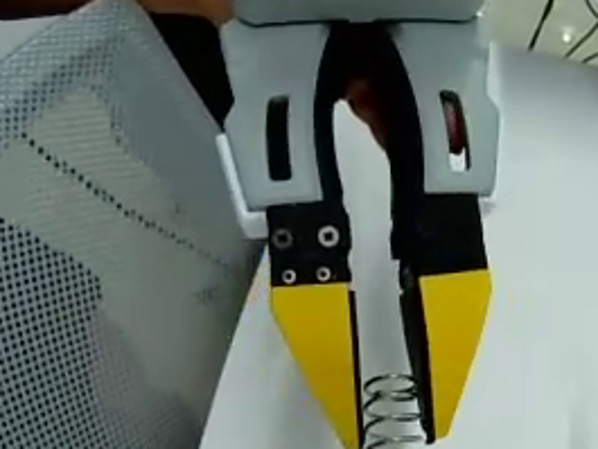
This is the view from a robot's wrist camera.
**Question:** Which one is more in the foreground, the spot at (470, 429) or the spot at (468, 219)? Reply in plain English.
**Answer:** It looks like the spot at (468, 219) is nearer.

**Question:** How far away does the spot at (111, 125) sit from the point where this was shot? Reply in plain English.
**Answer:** Around 0.231 m.

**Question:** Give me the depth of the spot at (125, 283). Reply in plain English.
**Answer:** Around 0.247 m.

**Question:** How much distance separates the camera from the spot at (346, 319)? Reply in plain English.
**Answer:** Roughly 0.128 m from the viewpoint.

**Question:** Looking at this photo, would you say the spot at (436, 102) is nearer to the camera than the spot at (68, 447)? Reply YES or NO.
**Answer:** YES

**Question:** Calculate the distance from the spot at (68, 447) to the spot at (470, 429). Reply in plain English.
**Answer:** 0.198 m

